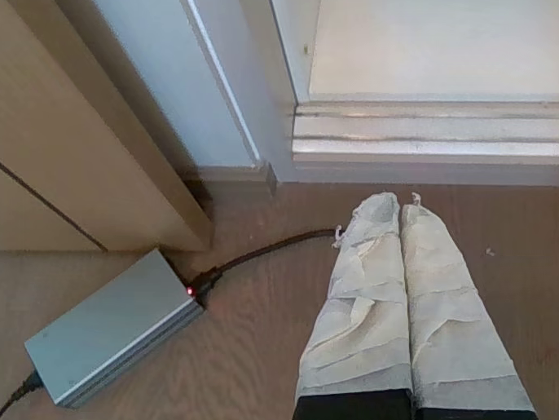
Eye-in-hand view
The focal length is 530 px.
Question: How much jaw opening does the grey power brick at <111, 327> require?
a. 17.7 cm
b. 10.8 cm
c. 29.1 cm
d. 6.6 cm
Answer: b

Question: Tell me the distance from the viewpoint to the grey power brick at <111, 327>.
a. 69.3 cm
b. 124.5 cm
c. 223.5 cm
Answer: a

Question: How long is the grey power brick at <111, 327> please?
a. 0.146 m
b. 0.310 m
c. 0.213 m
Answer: c

